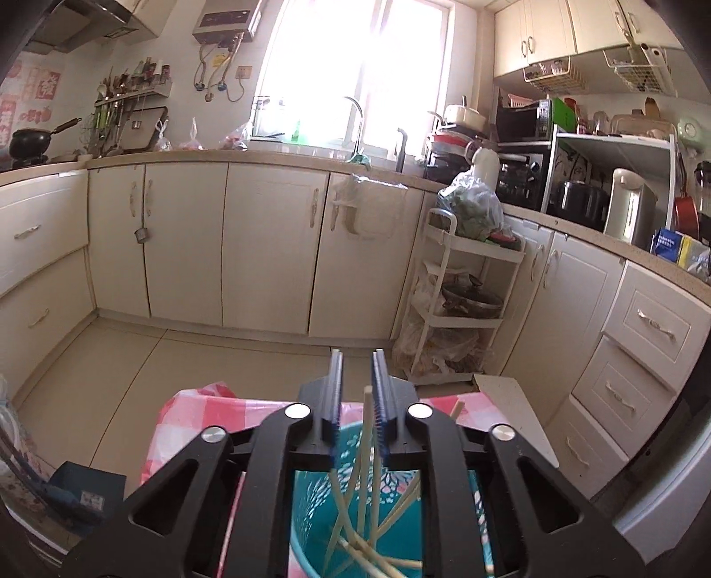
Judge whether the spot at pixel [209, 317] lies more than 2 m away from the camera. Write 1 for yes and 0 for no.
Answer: 0
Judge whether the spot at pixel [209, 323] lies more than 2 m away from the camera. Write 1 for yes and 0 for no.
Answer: 0
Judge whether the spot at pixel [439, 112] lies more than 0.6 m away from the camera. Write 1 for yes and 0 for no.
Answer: 1
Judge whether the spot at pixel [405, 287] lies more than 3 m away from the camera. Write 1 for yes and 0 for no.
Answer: 0
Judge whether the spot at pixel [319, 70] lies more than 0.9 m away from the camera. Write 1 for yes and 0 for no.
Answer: 1
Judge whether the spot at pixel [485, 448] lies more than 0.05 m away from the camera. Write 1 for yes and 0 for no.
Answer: 1
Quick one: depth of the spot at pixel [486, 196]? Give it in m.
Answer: Approx. 0.751 m.
